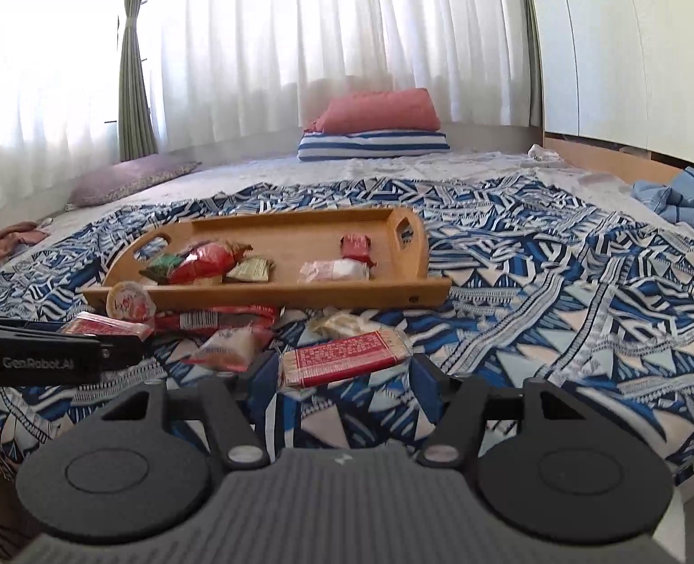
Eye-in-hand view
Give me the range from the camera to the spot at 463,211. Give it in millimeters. About 525 mm.
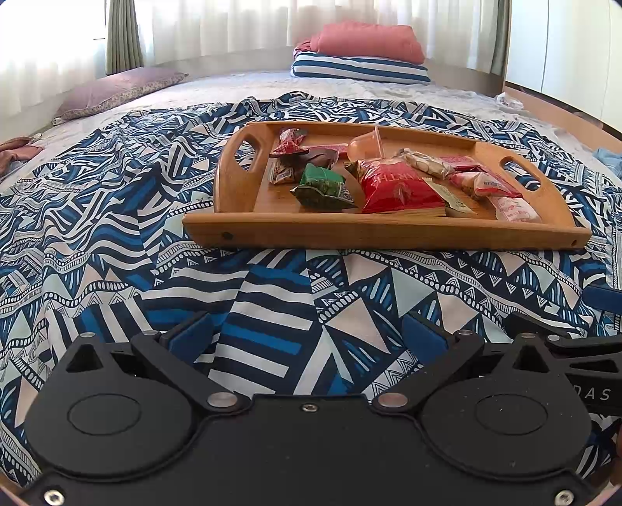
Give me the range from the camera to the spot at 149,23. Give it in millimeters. About 1143 mm.
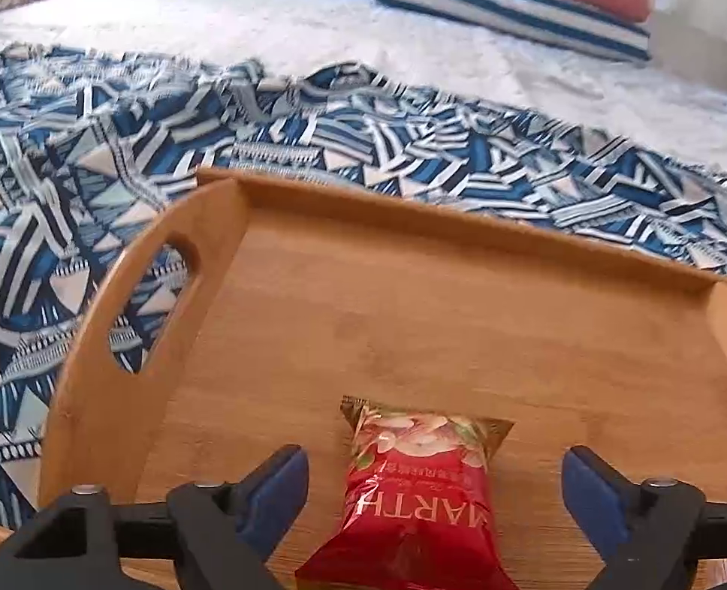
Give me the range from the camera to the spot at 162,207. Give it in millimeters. About 328 mm.
